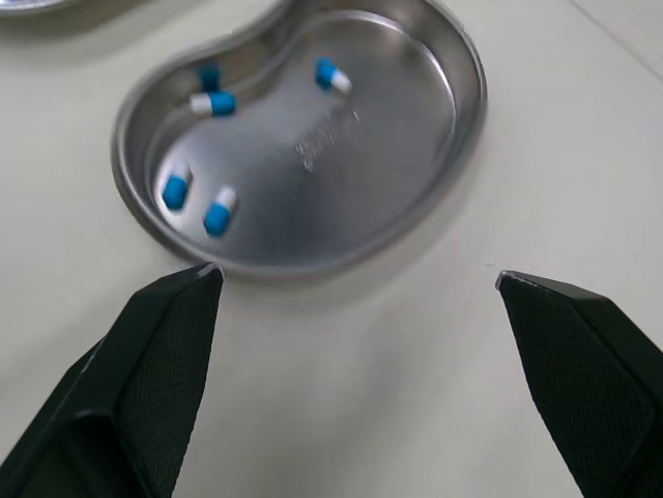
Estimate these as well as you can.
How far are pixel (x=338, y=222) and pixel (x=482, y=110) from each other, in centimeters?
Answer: about 9.1 cm
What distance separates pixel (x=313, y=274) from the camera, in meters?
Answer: about 0.155 m
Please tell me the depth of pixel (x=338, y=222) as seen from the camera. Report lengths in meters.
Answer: about 0.174 m
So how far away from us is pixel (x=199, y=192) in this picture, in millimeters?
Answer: about 168 mm
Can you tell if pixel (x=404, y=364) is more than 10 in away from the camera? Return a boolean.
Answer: false
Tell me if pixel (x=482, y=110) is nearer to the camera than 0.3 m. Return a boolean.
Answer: true
